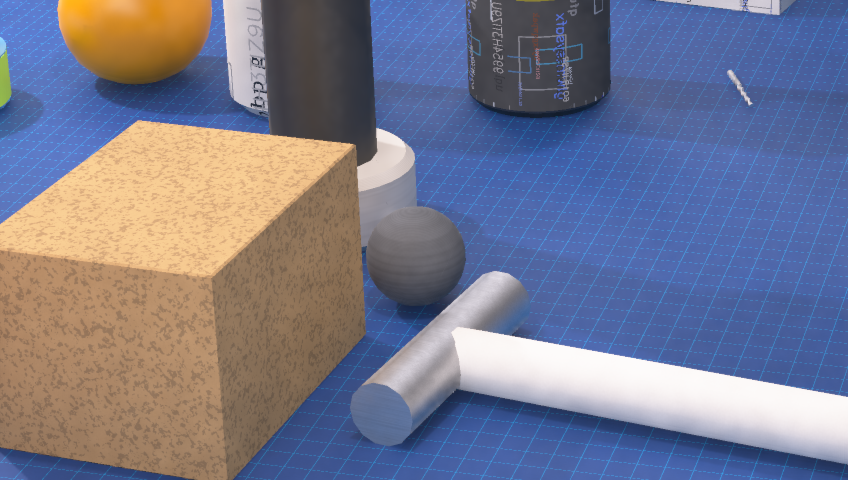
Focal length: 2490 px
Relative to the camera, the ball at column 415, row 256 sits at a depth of 104.6 centimeters.
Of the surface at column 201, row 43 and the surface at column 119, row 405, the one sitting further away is the surface at column 201, row 43.
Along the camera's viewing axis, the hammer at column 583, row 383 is 95.9 centimeters out.
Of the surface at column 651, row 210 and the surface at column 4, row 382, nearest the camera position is the surface at column 4, row 382.
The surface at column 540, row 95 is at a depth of 126.3 centimeters.
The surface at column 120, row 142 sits 102.4 centimeters from the camera.
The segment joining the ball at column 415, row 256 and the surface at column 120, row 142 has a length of 13.2 centimeters.
